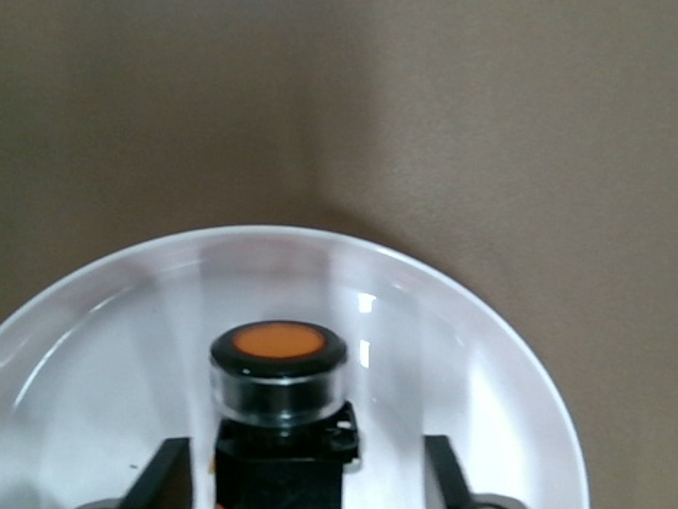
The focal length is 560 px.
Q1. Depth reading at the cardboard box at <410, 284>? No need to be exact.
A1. cardboard box not visible

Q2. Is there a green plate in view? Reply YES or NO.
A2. NO

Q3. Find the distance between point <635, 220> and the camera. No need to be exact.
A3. 164 mm

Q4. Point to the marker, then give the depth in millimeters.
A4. not in view

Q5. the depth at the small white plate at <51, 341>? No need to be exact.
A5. 148 mm

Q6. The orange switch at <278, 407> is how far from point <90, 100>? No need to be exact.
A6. 93 mm

